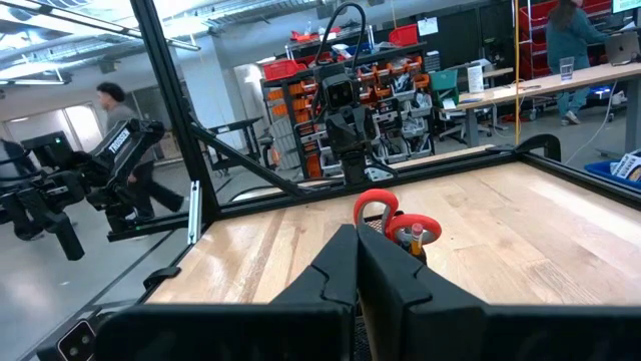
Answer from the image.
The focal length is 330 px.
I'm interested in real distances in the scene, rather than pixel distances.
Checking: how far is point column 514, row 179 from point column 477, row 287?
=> roughly 34.3 cm
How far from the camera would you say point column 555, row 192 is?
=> roughly 54.1 cm
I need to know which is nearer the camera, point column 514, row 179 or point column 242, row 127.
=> point column 514, row 179
